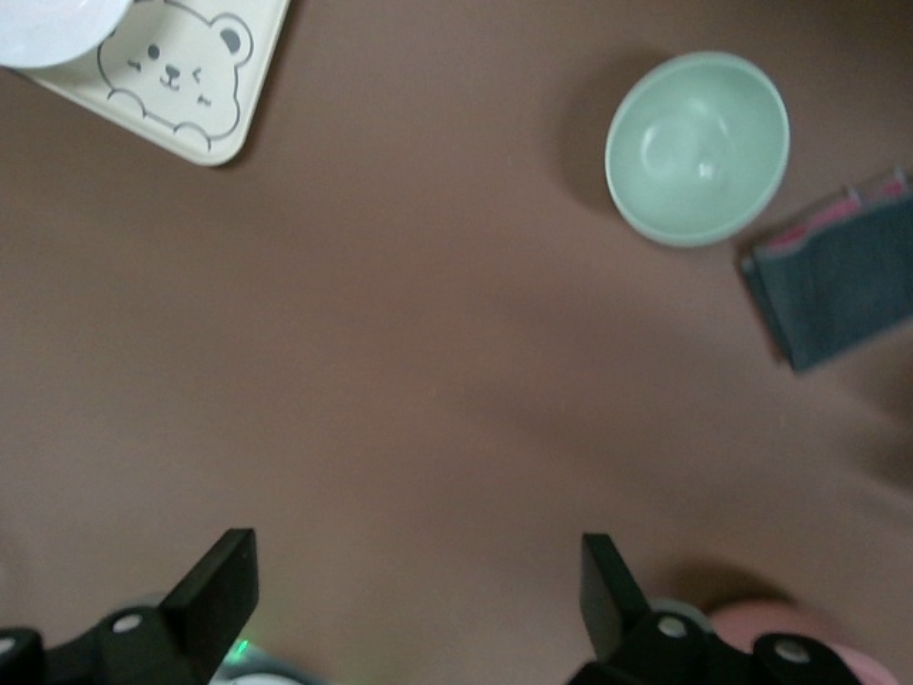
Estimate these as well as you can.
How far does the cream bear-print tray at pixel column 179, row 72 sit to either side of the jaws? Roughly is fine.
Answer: 20 centimetres to the left
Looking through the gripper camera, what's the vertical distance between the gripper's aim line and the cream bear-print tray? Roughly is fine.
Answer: 24 centimetres up
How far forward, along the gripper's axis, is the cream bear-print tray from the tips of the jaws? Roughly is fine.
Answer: 29 centimetres
